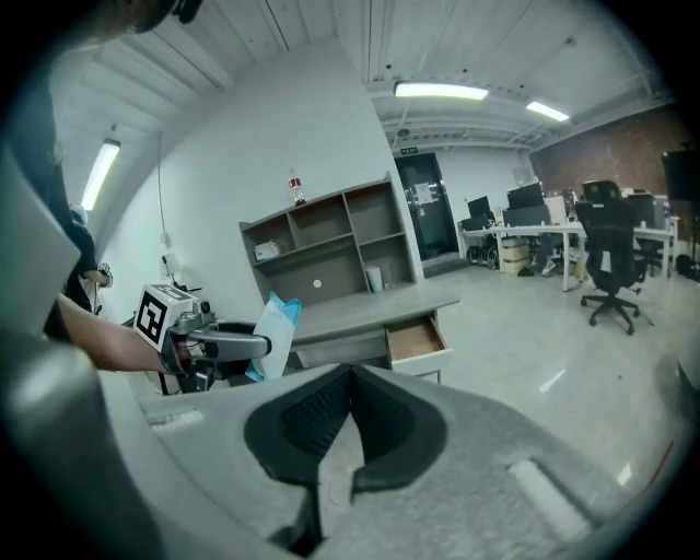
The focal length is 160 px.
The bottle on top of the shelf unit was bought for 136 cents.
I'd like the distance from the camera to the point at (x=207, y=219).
roughly 94.0 cm
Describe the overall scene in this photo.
This is a wide fisheye view of an office-like room with white walls, a pale shiny floor and ceiling lights. A grey desk with a shelf unit stands against the wall, and a second gripper device near an arm on the left holds a blue and white item. Work tables with monitors and black office chairs are on the right, near a dark door and a brown wall.
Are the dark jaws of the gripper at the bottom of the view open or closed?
The dark jaws are closed or nearly so, with their tips meeting.
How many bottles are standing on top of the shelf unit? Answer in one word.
One
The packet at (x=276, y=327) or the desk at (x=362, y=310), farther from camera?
the desk
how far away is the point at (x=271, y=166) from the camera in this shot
roughly 86.7 cm
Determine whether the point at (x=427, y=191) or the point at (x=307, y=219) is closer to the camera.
the point at (x=307, y=219)
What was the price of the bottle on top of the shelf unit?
The bottle cost 136 cents.
